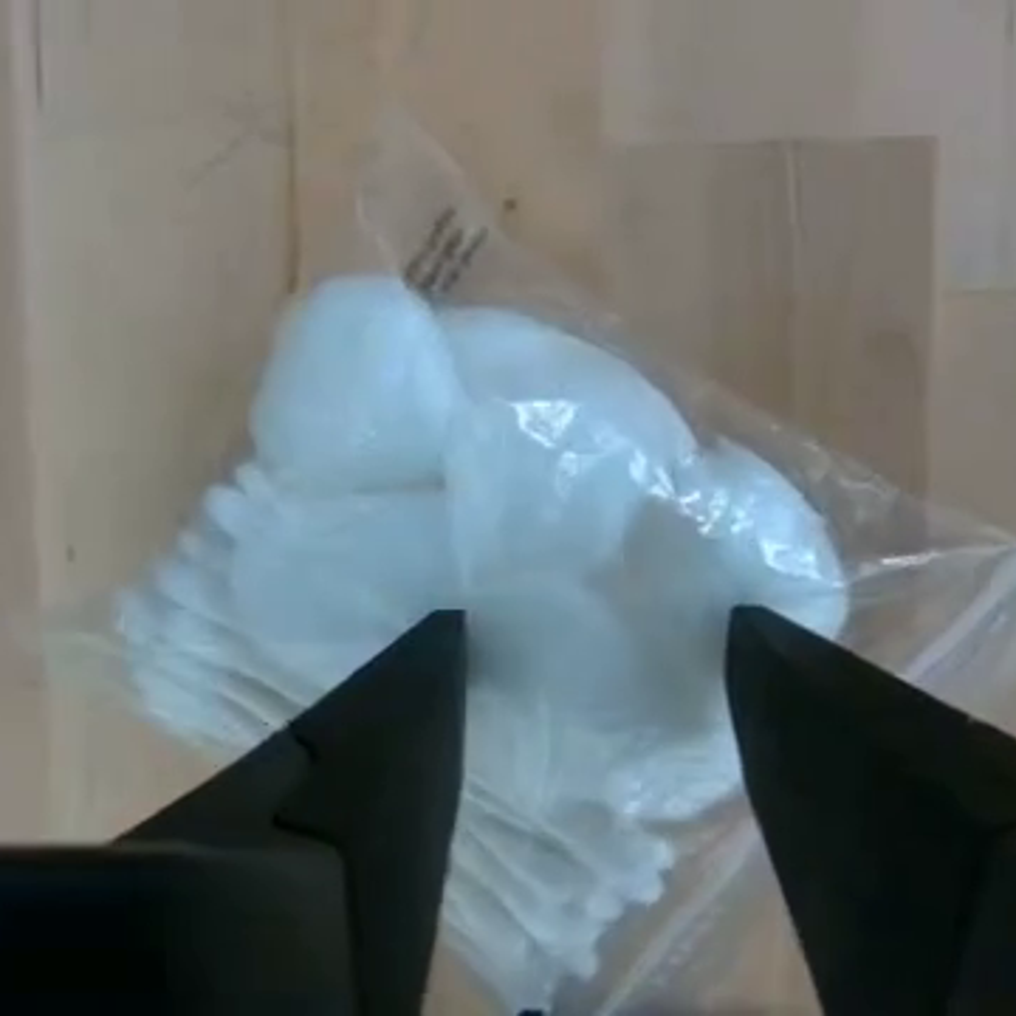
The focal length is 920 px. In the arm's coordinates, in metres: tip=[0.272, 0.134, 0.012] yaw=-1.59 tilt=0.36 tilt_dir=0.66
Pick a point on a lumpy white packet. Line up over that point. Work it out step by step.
Lumpy white packet: pixel (506, 509)
Spot straight below the gripper: (618, 653)
Error right in the image ≈ -0.012 m
Error up in the image ≈ 0.018 m
Image right, in the arm's axes = (cos(yaw), sin(yaw)) = (cos(-1.59), sin(-1.59)) = (-0.019, -1.000)
Image up, in the arm's axes = (-sin(yaw), cos(yaw)) = (1.000, -0.019)
Move = error right × image right + error up × image up = -0.012 × (-0.019, -1.000) + 0.018 × (1.000, -0.019) = (0.018, 0.012) m
Goal = tip + move = (0.272, 0.134) + (0.018, 0.012) = (0.290, 0.146) m
Length of the move = √(0.018² + 0.012²) = 0.022 m
Already lined up (within 0.02 m)? 0.022 ≥ 0.02, so no
